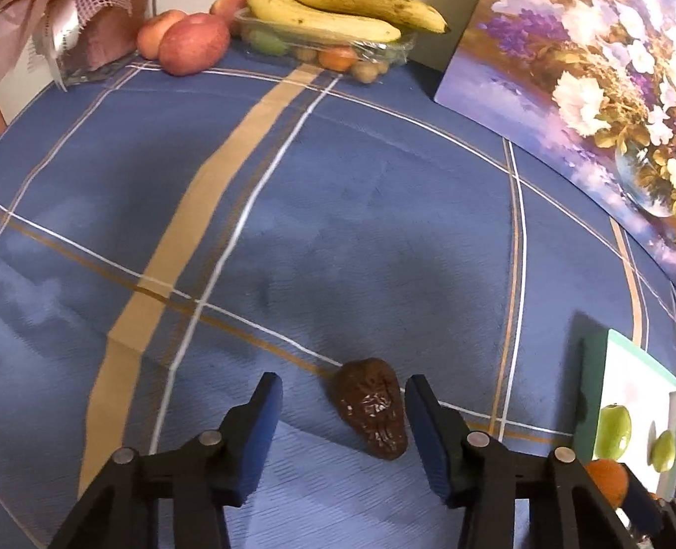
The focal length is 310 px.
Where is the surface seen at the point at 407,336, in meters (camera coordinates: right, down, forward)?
(0.041, 0.036, 0.173)

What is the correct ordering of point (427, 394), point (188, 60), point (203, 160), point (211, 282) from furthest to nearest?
point (188, 60)
point (203, 160)
point (211, 282)
point (427, 394)

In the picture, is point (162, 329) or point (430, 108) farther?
point (430, 108)

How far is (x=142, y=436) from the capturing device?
0.399 ft

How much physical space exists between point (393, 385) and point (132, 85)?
37.8 centimetres

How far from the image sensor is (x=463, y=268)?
199 millimetres

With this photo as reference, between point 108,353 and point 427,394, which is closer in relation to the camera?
point 427,394

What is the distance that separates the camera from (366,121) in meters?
0.242

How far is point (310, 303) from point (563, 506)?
0.151 meters

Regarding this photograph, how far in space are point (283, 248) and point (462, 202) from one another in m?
0.144

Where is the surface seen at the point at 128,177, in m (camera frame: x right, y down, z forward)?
(-0.157, -0.076, 0.182)

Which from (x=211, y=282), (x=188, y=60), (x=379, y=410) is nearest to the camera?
(x=379, y=410)

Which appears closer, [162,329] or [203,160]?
[162,329]

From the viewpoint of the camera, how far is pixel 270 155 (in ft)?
0.678

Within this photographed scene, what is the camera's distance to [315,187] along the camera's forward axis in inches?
7.91

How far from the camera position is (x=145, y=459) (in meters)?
0.061

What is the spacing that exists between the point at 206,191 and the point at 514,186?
266 millimetres

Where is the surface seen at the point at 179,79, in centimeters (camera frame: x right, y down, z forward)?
(-16.5, -20.9, 24.0)

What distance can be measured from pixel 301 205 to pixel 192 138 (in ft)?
0.367

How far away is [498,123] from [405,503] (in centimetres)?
36.5

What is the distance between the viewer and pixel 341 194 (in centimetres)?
20.3

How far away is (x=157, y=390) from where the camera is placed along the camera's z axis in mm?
134

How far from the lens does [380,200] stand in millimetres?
207
